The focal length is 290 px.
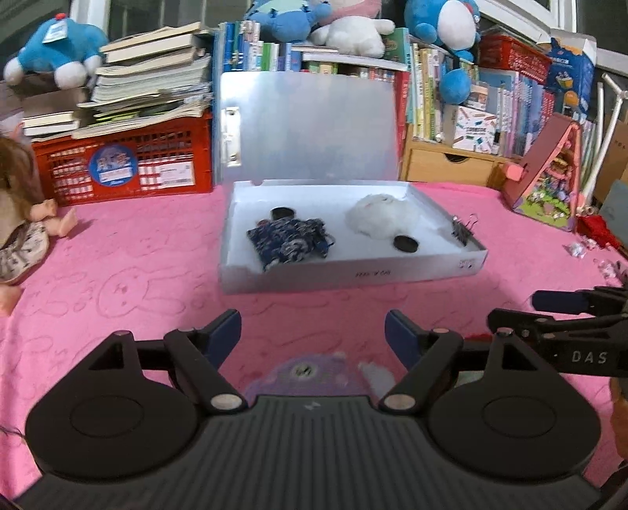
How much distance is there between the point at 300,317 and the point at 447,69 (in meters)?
0.610

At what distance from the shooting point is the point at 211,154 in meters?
0.453

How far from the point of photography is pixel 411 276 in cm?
29.3

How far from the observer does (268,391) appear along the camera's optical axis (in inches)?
6.06

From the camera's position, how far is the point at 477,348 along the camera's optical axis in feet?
0.276

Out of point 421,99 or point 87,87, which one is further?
point 421,99

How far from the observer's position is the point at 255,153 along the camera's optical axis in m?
0.443

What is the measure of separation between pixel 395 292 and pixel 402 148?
13.94 inches

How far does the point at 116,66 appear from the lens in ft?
1.078

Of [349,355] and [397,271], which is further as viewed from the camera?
[397,271]

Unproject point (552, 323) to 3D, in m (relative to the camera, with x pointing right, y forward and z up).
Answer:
(0.143, 0.128, -0.046)

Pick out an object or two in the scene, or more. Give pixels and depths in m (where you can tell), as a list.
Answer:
- open white box (354, 274): 0.277 m
- doll (16, 211)
- black binder clip (463, 229): 0.342 m
- dark blue patterned pouch (291, 242): 0.298 m
- red crate (125, 164): 0.421 m
- pink triangular toy house (550, 177): 0.461 m

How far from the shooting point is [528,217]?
50.5 centimetres

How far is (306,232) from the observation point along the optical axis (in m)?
0.313

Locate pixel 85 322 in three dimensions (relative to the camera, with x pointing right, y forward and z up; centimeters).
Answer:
(-21.5, 20.8, -7.2)

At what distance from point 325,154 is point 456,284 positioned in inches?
11.99

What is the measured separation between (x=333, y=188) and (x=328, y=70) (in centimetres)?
22.5

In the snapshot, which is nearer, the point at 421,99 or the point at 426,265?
the point at 426,265
